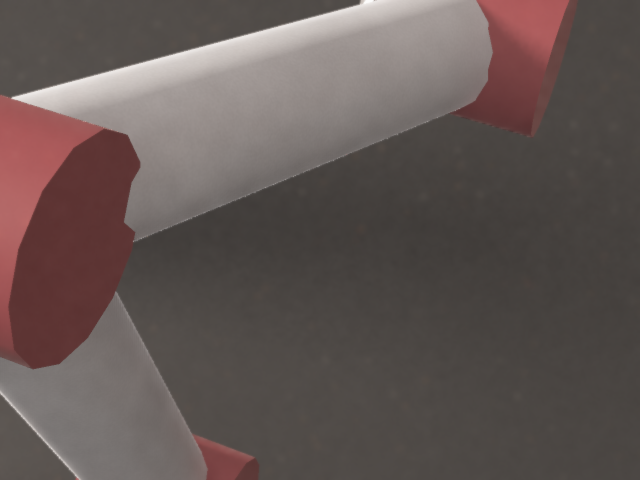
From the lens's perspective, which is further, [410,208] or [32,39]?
[32,39]

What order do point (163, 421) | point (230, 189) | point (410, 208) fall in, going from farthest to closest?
1. point (410, 208)
2. point (163, 421)
3. point (230, 189)

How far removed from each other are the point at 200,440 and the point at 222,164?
0.199 metres

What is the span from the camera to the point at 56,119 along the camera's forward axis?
0.227m

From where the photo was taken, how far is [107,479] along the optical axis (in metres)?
0.350

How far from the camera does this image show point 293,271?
2.057 ft

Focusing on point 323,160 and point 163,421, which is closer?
point 323,160

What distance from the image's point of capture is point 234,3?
0.766m

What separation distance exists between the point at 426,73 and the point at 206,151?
88 millimetres

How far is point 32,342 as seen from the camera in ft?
0.740

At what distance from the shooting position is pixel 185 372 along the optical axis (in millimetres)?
587

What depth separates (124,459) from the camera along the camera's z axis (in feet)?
1.111

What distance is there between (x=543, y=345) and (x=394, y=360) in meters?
0.080

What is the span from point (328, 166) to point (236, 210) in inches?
2.51

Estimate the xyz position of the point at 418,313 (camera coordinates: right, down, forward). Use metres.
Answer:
(0.054, 0.040, 0.610)

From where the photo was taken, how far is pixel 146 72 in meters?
0.265

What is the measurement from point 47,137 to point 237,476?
0.762 ft

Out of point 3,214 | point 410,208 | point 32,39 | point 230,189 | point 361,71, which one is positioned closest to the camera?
point 3,214

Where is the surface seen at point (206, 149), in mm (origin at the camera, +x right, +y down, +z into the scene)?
(-27, -21, 263)

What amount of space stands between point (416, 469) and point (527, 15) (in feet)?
0.907

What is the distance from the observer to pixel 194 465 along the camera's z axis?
396 millimetres

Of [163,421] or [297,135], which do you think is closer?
[297,135]

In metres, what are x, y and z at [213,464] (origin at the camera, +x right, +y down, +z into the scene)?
(-0.040, 0.085, 0.425)
